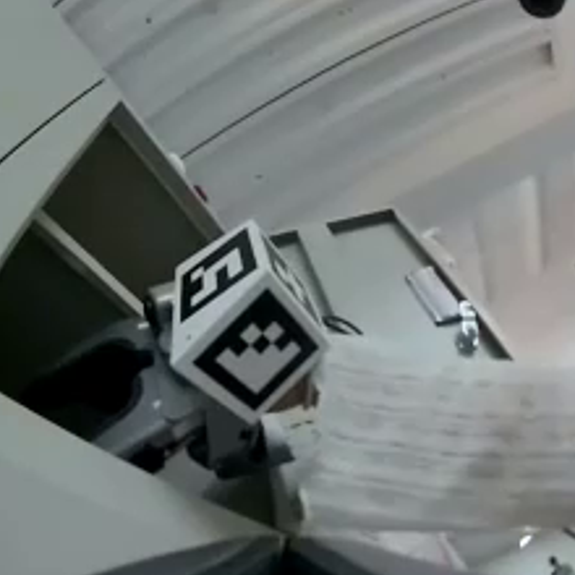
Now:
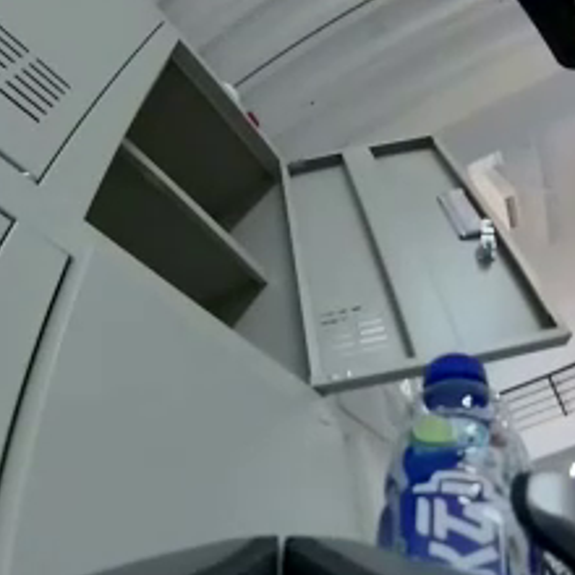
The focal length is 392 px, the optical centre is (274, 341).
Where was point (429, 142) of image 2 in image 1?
[390, 215]
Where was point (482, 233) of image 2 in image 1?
[461, 318]
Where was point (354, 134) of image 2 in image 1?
[300, 210]
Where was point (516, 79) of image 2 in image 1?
[454, 153]
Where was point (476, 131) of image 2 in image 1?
[418, 204]
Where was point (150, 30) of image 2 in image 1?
[86, 85]
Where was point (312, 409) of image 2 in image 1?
hidden
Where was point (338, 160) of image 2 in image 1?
[293, 238]
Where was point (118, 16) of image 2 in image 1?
[47, 67]
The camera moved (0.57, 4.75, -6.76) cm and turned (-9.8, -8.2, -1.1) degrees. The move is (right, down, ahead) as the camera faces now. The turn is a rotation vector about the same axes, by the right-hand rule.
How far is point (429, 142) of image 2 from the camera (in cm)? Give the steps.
In image 1: (390, 215)
Lens distortion: too large to triangulate
Depth ≈ 56.1 cm
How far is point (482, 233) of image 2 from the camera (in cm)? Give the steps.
In image 1: (461, 318)
Lens distortion: too large to triangulate
Depth ≈ 42.4 cm
